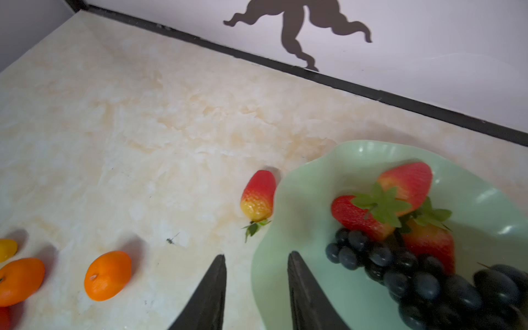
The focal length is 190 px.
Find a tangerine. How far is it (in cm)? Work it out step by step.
Pixel: (109, 274)
Endpoints: (93, 261), (121, 289)
Apparent size = √((121 - 93)² + (289 - 261)²) = 40 px
Real size ≈ 4.0 cm
Distance from the camera = focal length × real size / apparent size = 190 × 4.0 / 40 = 19.0 cm
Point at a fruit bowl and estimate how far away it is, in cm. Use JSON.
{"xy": [305, 231], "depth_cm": 19.4}
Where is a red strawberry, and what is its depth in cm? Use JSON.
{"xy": [347, 213], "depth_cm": 19.0}
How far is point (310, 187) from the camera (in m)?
0.18
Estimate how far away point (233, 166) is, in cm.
25.6
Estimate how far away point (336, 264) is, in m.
0.20
